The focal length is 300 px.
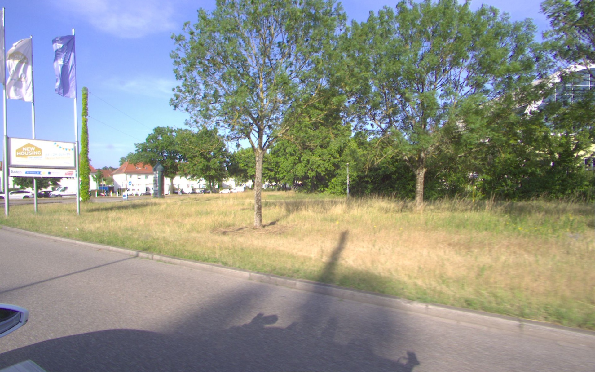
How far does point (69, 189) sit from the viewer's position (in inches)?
2102

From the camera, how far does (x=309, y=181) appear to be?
4149cm

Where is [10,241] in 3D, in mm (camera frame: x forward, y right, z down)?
(9449, -8915, 1474)

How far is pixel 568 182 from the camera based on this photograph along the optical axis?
76.2ft

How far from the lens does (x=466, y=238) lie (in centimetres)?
864

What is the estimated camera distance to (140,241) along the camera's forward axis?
845 cm

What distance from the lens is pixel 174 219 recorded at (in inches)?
613

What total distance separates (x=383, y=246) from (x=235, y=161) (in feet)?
175

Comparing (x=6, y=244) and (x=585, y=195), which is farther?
(x=585, y=195)

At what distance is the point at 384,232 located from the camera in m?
9.94

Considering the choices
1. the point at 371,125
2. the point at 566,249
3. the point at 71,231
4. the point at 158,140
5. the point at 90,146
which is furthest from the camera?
the point at 158,140

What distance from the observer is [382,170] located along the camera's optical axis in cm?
2819

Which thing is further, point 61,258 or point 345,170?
point 345,170

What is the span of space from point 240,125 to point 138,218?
9201 millimetres

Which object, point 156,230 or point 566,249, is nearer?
point 566,249

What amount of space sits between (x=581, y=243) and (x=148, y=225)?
585 inches

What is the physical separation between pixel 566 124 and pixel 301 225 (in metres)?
13.8

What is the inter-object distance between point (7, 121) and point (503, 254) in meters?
23.4

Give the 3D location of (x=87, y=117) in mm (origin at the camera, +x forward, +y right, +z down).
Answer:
(32488, -22445, -7670)

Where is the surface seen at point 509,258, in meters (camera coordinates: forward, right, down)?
(6.69, 4.66, 1.41)

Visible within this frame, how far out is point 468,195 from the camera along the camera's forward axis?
25830 mm

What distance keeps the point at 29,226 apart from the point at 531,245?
1709cm

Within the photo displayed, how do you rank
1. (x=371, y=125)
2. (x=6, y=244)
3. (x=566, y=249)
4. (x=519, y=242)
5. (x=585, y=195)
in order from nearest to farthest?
(x=566, y=249) → (x=519, y=242) → (x=6, y=244) → (x=371, y=125) → (x=585, y=195)
